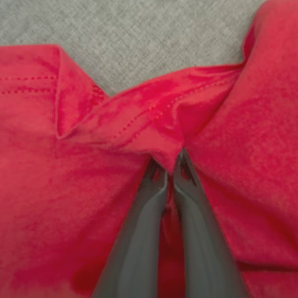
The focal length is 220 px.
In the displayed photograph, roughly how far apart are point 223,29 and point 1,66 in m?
0.094

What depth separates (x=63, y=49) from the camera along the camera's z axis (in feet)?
0.292

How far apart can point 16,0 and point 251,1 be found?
0.098m

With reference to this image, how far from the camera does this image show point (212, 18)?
0.084m

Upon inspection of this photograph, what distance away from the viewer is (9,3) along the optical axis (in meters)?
0.087

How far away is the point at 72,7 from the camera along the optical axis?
86 millimetres

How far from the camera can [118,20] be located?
8.6 centimetres

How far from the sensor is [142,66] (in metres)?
0.089

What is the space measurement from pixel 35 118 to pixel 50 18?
0.042 m

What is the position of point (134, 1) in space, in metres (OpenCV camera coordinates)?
(-0.006, -0.060, 0.084)

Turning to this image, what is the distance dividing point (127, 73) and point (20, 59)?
45 millimetres

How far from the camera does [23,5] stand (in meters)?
0.086

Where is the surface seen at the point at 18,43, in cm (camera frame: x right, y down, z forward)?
(-5.4, -4.4, 8.8)

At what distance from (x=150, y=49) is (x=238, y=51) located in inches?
1.43

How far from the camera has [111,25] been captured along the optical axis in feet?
0.283

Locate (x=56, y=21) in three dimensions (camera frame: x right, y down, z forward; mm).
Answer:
(-38, -52, 87)

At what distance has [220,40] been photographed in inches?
3.35
